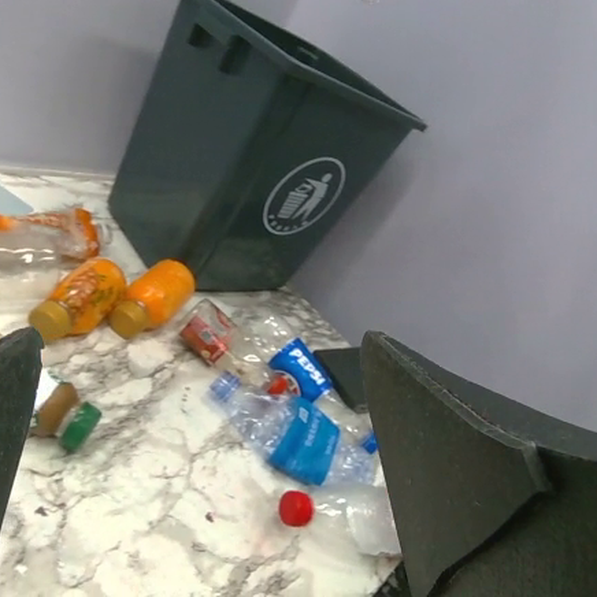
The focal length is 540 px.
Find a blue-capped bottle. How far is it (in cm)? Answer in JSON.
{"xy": [280, 347], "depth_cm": 76.2}
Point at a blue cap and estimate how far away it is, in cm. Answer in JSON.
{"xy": [227, 381], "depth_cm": 60.6}
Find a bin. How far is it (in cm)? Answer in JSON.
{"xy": [258, 138], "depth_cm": 60.8}
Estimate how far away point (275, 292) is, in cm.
90.3
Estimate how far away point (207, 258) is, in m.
0.72
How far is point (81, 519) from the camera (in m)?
0.43
